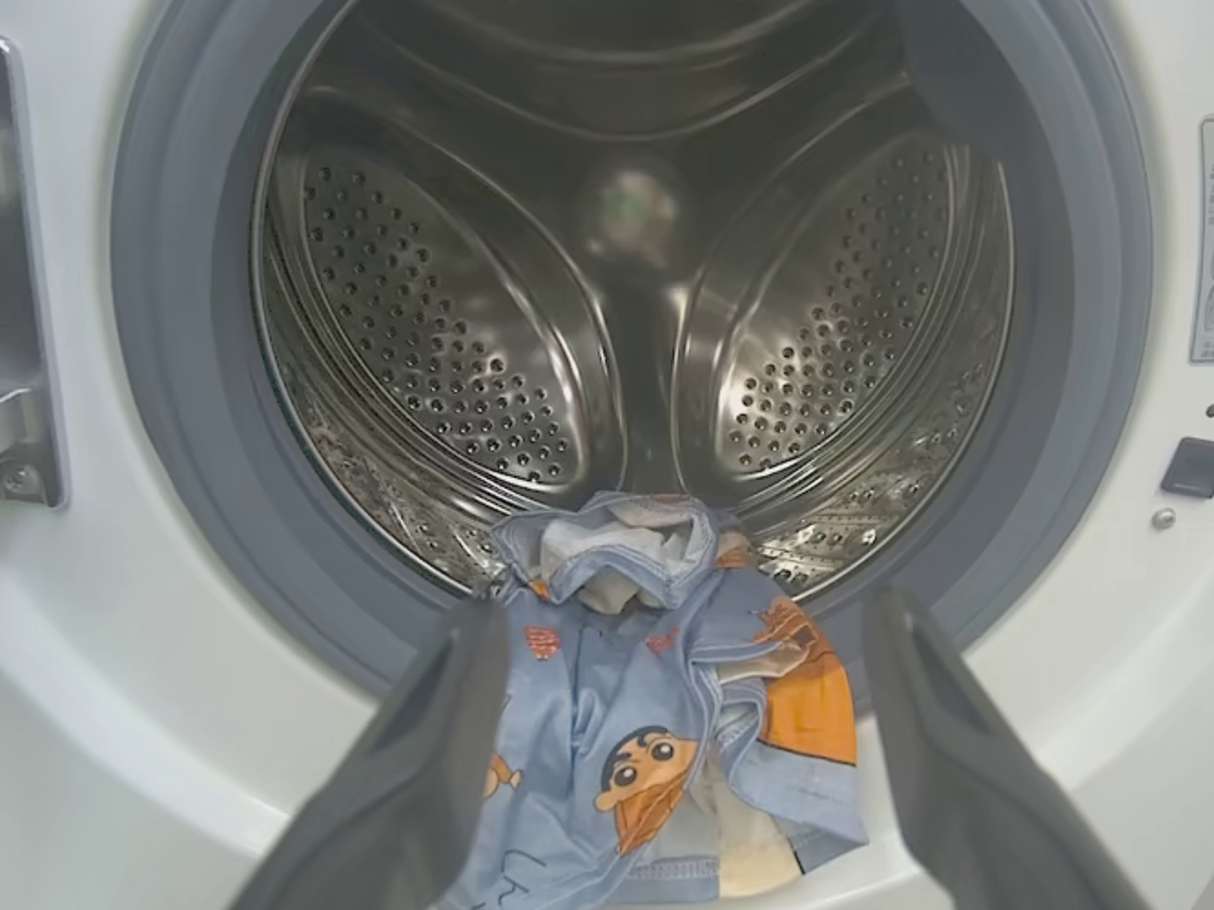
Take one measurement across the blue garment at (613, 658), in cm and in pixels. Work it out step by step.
Real span ≈ 16.6 cm
Edges: (581, 510), (666, 899)
Span in pixels = sqrt((666 - 581)^2 + (899 - 510)^2) = 398 px
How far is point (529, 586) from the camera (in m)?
0.372
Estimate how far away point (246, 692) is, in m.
0.322
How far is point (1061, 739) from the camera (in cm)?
35.9
